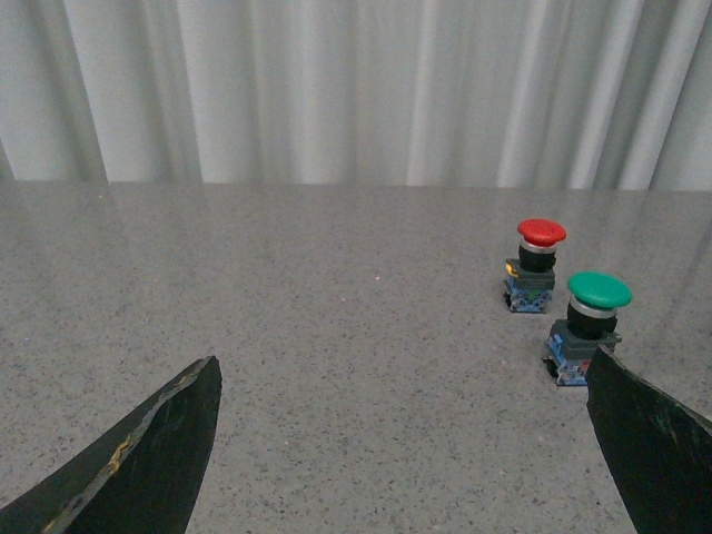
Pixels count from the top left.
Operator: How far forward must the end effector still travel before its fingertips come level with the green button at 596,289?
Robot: ~6.3in
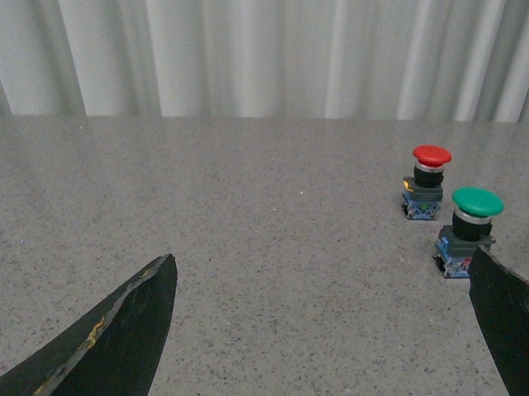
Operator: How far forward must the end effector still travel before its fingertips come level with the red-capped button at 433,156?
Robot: ~9.6in
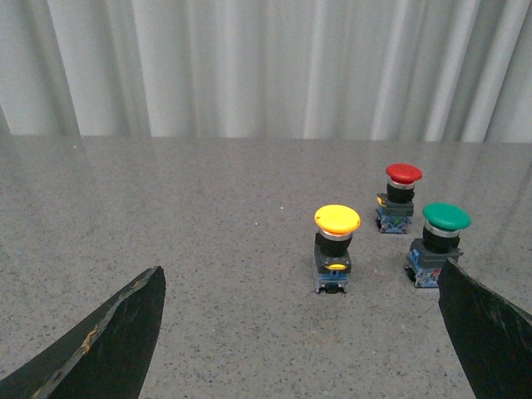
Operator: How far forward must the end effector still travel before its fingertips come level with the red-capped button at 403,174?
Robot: ~9.7in
